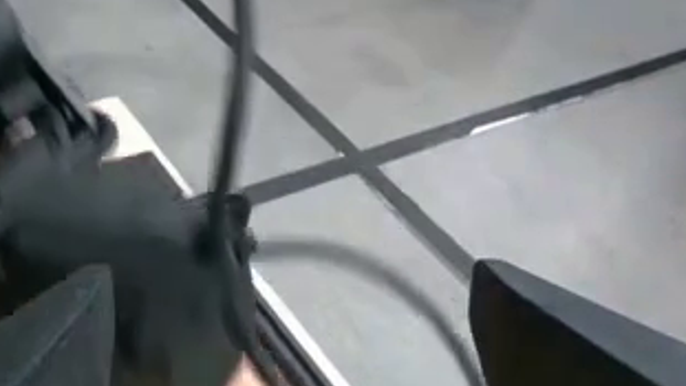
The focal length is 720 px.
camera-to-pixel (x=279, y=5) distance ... 2.8 metres
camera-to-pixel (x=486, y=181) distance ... 2.3 metres
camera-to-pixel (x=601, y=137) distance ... 2.7 metres
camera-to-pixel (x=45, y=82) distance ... 0.2 metres
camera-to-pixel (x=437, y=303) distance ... 1.9 metres
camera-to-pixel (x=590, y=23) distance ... 3.4 metres
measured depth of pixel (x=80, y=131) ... 0.2 metres
